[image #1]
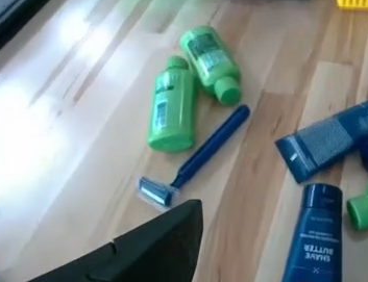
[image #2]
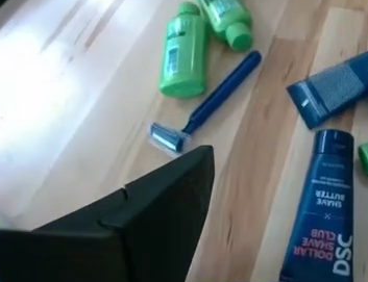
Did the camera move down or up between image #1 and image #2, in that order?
down
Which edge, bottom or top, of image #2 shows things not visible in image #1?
bottom
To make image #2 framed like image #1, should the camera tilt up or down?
up
